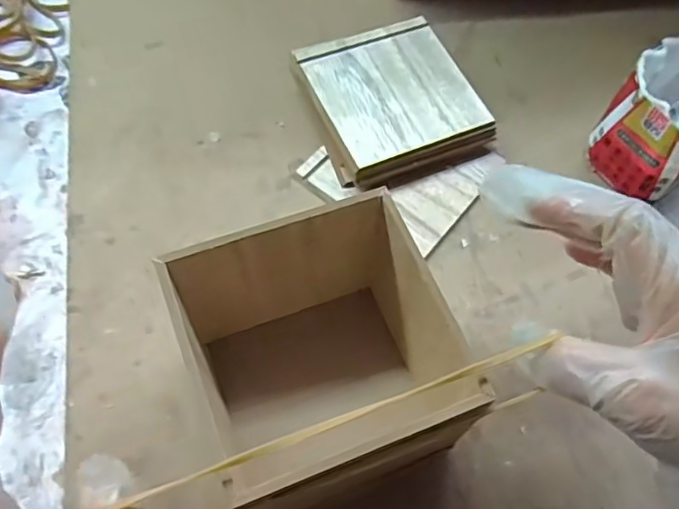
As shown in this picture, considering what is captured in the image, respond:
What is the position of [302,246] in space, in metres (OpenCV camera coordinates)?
(-0.018, -0.004, 0.286)

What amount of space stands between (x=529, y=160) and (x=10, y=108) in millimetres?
371

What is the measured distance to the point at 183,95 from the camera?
17.43 inches

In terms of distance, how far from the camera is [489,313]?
0.361m

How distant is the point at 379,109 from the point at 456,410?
0.237 meters

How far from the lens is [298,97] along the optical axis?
43.9 centimetres

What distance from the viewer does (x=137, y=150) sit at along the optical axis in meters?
0.417

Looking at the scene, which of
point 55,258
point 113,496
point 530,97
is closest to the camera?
point 113,496

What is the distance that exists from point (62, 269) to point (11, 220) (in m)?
0.052

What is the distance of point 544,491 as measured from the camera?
1.009 ft

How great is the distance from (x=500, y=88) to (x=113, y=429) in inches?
14.00

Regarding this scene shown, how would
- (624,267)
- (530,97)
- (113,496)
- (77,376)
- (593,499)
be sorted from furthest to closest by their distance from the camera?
(530,97) → (77,376) → (593,499) → (624,267) → (113,496)

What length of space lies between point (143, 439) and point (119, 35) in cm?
30.7

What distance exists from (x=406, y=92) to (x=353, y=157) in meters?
0.067

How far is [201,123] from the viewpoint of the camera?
43.1 cm

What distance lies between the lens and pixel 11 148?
419mm

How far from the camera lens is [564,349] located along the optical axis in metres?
0.225

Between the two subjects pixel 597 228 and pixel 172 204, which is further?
pixel 172 204

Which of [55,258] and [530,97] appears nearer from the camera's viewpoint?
[55,258]

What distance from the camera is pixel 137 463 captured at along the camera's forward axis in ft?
1.045

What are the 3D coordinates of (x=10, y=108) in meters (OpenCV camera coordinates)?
(-0.233, -0.102, 0.436)

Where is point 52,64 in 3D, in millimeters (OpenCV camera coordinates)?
(-212, -139, 456)

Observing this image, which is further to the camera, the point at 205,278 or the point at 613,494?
the point at 613,494
